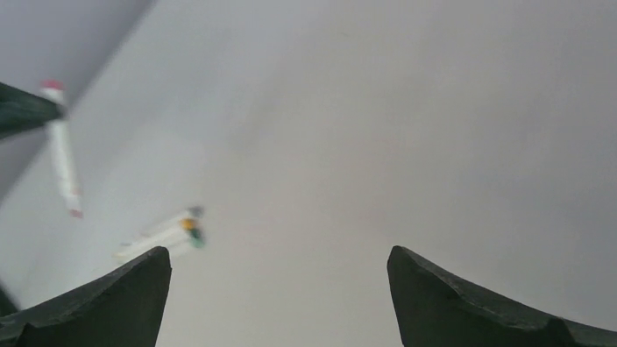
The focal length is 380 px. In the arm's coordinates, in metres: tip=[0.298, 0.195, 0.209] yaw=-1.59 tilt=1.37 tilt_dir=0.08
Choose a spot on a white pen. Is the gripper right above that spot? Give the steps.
White pen: pixel (57, 127)
Spot straight below the gripper: (387, 327)
Error right in the image ≈ -0.219 m
Error up in the image ≈ 0.151 m
Image right, in the arm's axes = (cos(yaw), sin(yaw)) = (cos(-1.59), sin(-1.59)) = (-0.019, -1.000)
Image up, in the arm's axes = (-sin(yaw), cos(yaw)) = (1.000, -0.019)
Move = error right × image right + error up × image up = -0.219 × (-0.019, -1.000) + 0.151 × (1.000, -0.019) = (0.155, 0.216) m
Target = tip + move = (0.298, 0.195) + (0.155, 0.216) = (0.453, 0.411) m
Length of the move = √(0.155² + 0.216²) = 0.266 m
Lined up (within 0.02 m)? 0.266 ≥ 0.02, so no
